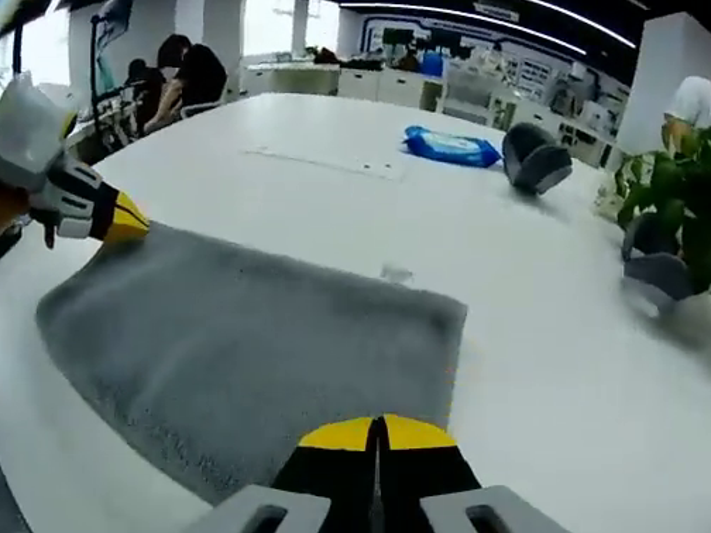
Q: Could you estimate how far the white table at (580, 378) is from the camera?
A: 6.9 in
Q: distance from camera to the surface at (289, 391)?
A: 6.1 in
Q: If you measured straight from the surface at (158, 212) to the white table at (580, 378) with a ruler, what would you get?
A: 19.1 in
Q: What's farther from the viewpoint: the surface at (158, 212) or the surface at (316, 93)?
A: the surface at (316, 93)
